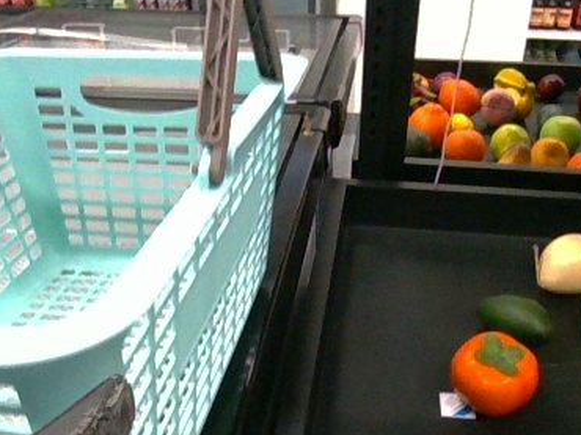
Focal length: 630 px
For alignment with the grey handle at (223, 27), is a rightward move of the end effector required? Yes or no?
no

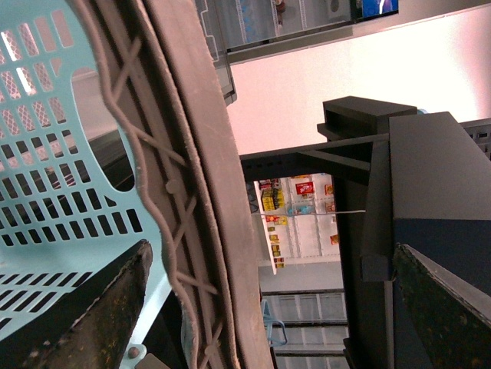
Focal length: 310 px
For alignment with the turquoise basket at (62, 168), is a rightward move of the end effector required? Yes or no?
no

